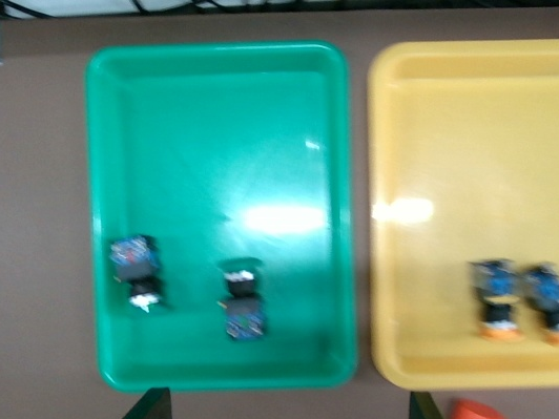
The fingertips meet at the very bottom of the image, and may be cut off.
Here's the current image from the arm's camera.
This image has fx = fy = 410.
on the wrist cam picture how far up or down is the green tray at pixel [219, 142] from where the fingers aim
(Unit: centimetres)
14.3 cm up
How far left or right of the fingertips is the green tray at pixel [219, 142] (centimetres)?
9.0 cm to the left
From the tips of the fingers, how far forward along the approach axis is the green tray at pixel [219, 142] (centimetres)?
26.8 cm
